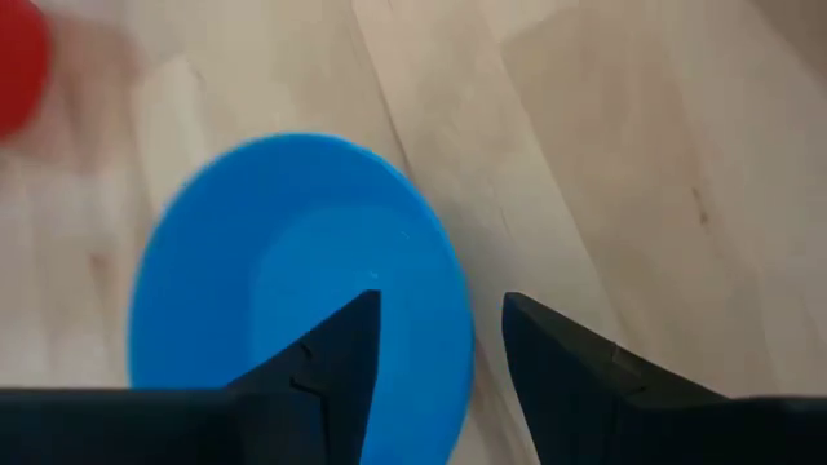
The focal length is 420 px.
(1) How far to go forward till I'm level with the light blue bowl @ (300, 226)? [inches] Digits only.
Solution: 2.5
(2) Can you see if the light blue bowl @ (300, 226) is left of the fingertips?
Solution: yes
